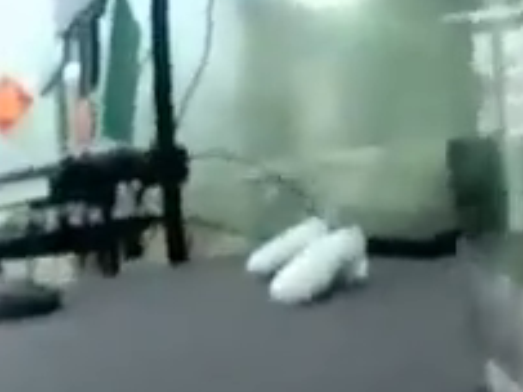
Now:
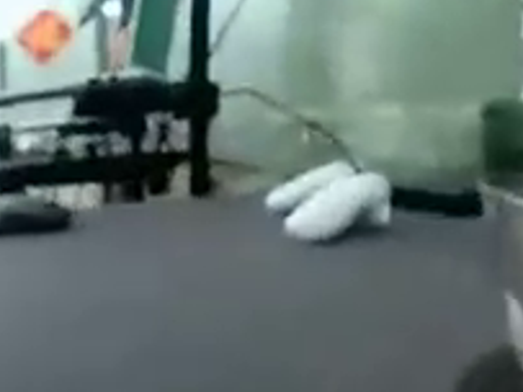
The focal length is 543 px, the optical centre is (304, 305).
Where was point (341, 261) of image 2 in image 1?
[325, 318]
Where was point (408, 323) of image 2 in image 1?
[396, 372]
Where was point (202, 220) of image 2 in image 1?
[188, 289]
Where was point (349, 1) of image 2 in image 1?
[304, 47]
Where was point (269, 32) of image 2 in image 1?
[228, 85]
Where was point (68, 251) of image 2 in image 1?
[66, 331]
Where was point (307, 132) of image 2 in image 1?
[276, 187]
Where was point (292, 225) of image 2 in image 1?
[277, 289]
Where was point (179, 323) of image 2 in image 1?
out of view
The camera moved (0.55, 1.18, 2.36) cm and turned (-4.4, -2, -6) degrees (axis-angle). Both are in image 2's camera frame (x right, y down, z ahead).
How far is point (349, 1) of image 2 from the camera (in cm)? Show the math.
Match in image 1: (304, 47)
Lens distortion: too large to triangulate
Depth: about 87.7 cm
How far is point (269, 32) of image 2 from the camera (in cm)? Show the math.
Match in image 1: (228, 85)
Lens distortion: too large to triangulate
Depth: about 114.1 cm
